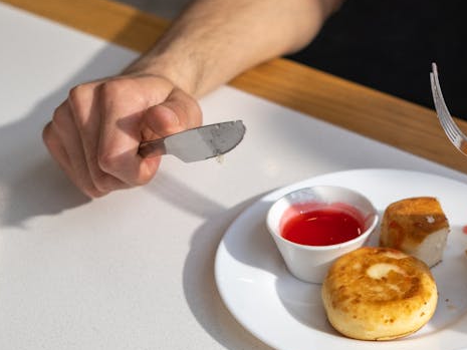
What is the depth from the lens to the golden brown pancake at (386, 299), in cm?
85.7
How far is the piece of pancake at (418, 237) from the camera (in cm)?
93.1
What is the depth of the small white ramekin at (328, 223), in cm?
92.8
